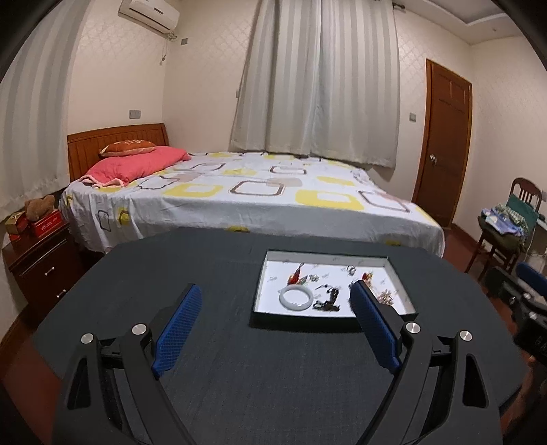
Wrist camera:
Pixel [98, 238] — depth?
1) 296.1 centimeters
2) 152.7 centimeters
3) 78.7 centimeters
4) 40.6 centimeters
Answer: 3
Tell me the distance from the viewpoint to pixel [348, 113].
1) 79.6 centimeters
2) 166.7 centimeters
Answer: 2
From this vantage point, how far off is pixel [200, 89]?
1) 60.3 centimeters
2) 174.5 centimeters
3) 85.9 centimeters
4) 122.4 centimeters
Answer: 2
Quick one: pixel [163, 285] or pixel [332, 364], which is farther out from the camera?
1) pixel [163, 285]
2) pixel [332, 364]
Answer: 1
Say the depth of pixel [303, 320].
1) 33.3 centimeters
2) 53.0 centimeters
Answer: 1
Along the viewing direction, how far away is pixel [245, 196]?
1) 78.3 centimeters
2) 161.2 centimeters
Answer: 1
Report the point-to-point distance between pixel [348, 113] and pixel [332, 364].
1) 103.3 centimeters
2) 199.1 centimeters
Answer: 2
